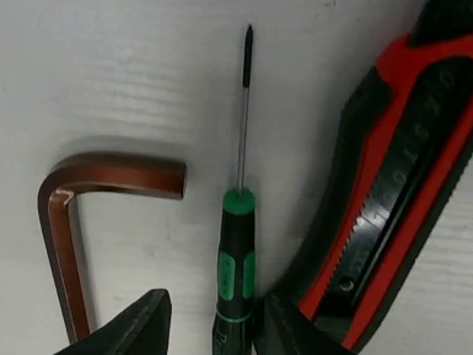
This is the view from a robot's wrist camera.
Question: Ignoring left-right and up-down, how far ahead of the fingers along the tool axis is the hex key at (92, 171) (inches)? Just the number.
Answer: 1.0

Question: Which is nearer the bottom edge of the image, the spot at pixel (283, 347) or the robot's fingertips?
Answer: the spot at pixel (283, 347)

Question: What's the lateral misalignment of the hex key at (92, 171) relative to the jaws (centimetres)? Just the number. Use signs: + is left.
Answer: +3.6

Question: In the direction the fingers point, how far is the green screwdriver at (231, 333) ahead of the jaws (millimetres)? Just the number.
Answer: 6

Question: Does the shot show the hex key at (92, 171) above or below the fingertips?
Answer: above

